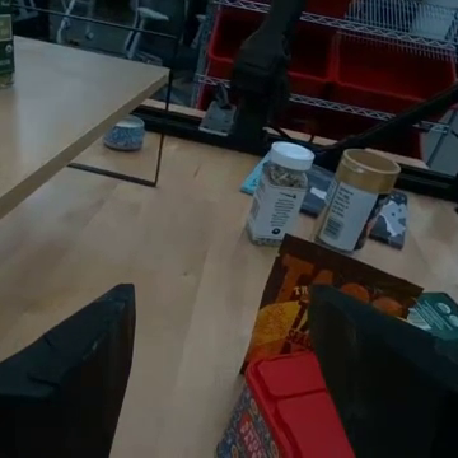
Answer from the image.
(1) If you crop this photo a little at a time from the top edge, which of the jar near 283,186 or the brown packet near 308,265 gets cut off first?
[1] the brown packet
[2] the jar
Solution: 2
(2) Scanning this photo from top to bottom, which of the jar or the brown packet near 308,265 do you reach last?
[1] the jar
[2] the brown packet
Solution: 2
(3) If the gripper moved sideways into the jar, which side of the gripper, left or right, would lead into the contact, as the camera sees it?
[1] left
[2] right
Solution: 2
